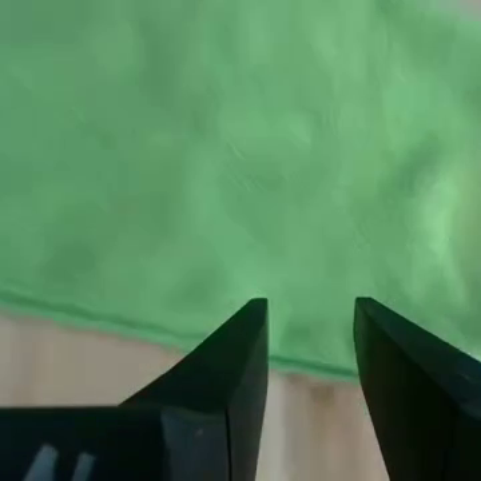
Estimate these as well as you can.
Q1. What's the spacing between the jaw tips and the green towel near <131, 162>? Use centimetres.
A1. Approximately 10.7 centimetres.

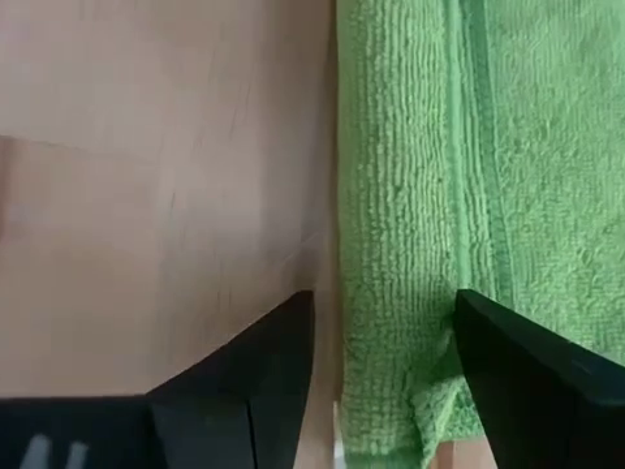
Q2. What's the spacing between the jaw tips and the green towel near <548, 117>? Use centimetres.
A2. Approximately 8.1 centimetres.

